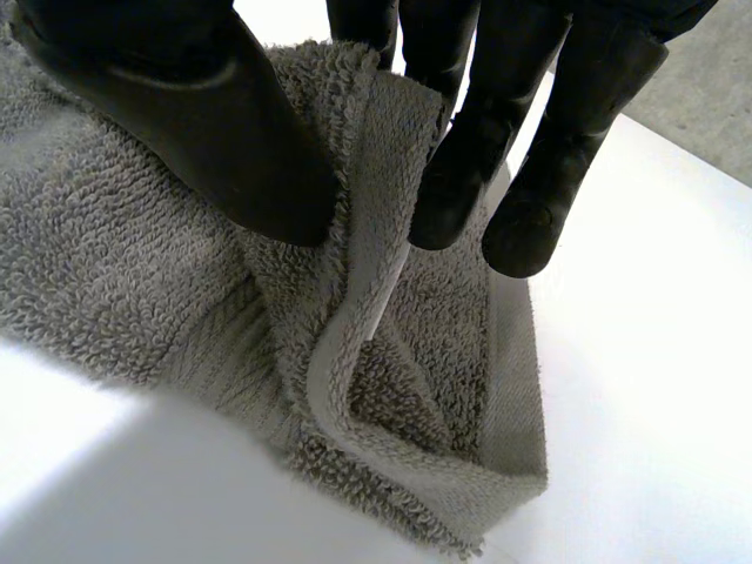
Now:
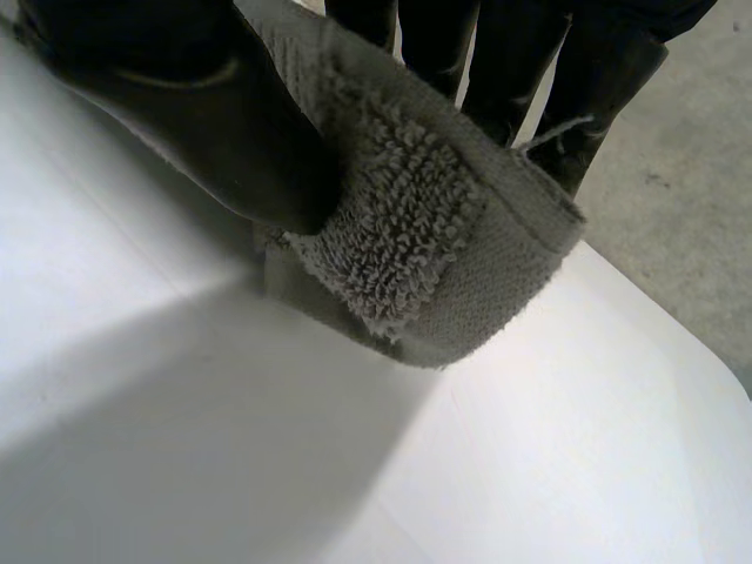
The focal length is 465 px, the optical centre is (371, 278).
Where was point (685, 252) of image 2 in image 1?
[726, 88]
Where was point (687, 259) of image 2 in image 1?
[730, 96]
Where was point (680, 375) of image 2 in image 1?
[727, 229]
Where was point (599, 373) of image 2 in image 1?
[623, 241]
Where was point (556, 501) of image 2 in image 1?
[567, 389]
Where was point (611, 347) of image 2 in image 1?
[638, 211]
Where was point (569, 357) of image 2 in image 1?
[583, 230]
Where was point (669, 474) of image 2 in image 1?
[712, 338]
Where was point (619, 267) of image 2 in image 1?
[649, 124]
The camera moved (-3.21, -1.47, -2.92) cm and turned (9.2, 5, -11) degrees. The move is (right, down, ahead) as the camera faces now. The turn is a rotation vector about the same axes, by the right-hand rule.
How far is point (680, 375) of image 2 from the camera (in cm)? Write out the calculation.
Same point in image 1: (727, 229)
Lens distortion: small
Without the rotation = (727, 229) rotated by (-9.2, -5, 11) degrees = (665, 366)
Parallax in x = 665 − 680 = -15 px
Pixels from centre = 665 − 371 = 294 px
Depth = (focal length × move right − pixels from centre × move ahead) ÷ parallax = (465 × (-3.21) − 294 × (-2.92)) ÷ (-15) = (-1492.65 − (-858.48)) ÷ (-15) = -634.17 ÷ (-15) = 42.3 cm
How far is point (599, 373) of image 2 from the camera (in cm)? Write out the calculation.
Same point in image 1: (623, 241)
Lens distortion: small
Without the rotation = (623, 241) rotated by (-9.2, -5, 11) degrees = (570, 359)
Parallax in x = 570 − 599 = -29 px
Pixels from centre = 570 − 371 = 199 px
Depth = (focal length × move right − pixels from centre × move ahead) ÷ parallax = (465 × (-3.21) − 199 × (-2.92)) ÷ (-29) = (-1492.65 − (-581.08)) ÷ (-29) = -911.57 ÷ (-29) = 31.4 cm
